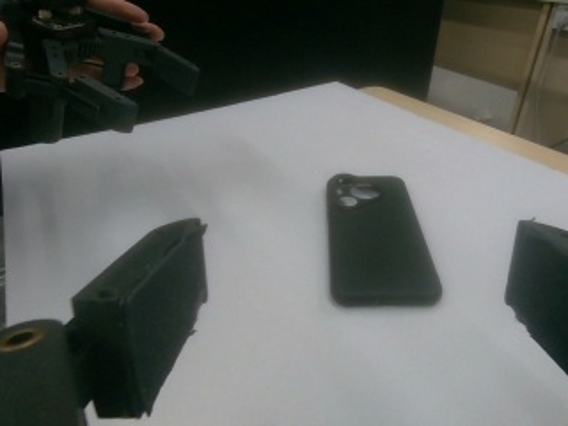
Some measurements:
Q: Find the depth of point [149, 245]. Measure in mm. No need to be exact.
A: 84 mm
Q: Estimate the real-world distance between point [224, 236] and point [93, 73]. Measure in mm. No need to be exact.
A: 170 mm
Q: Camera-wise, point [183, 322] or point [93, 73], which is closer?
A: Point [183, 322]
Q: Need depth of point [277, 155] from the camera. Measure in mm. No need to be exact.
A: 455 mm
